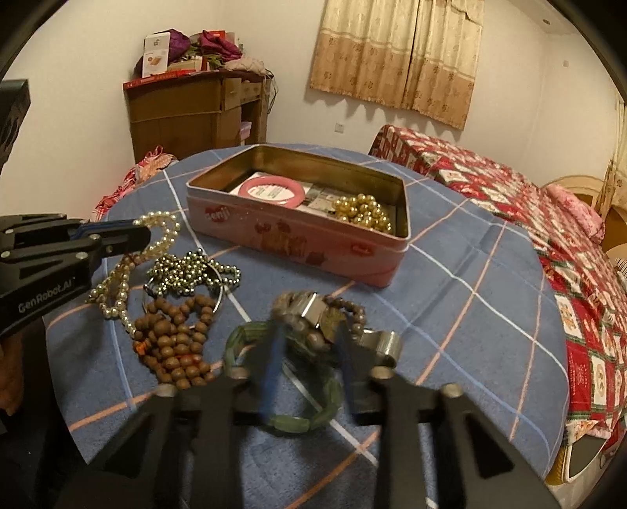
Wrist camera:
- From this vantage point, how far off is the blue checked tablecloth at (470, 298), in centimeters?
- 19.1 cm.
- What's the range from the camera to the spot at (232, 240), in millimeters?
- 209 mm.
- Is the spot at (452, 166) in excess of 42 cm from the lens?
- Yes.
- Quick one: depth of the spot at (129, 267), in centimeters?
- 14.2 cm.
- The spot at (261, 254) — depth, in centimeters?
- 20.4 cm.
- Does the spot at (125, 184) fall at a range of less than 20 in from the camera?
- No.
